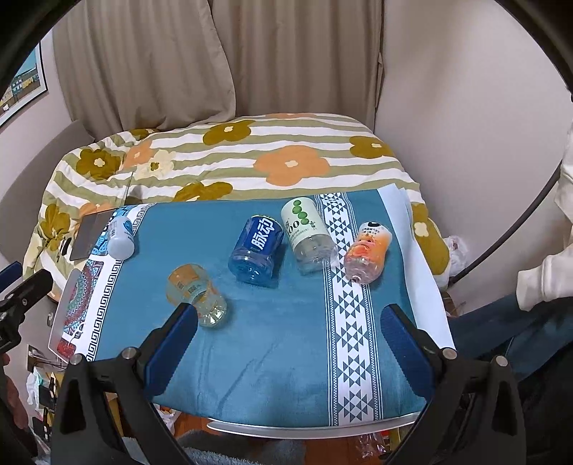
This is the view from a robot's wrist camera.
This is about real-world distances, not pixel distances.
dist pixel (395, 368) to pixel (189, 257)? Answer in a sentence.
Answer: The segment joining pixel (395, 368) and pixel (189, 257) has a length of 36.5 cm.
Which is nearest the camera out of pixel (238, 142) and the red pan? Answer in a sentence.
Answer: I don't see any red pan in this image.
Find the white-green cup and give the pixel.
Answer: (306, 233)
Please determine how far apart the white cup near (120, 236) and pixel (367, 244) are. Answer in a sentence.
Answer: The segment joining the white cup near (120, 236) and pixel (367, 244) has a length of 42.5 cm.
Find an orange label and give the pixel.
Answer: (195, 293)
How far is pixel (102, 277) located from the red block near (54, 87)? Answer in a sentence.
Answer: I don't see the red block anywhere in the frame.
